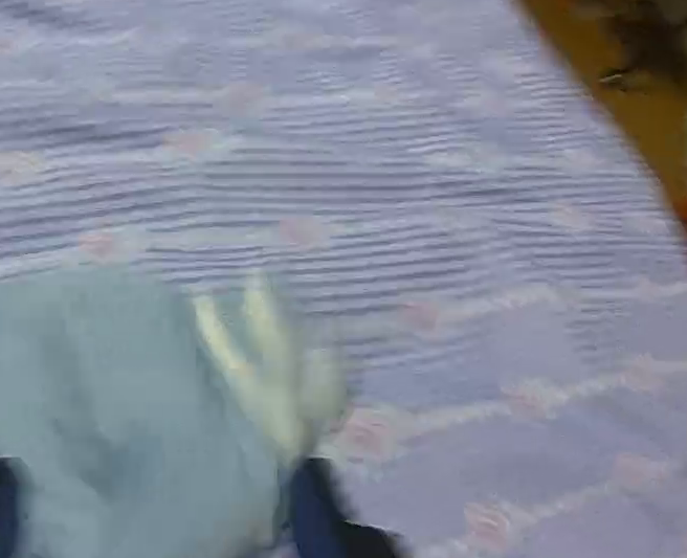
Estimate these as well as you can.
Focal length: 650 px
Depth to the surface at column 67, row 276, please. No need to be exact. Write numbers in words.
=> Nine inches.
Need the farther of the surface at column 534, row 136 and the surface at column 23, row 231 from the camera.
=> The surface at column 534, row 136.
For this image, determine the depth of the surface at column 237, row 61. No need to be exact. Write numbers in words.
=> Thirteen inches.
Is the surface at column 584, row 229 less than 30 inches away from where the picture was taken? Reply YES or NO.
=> YES.
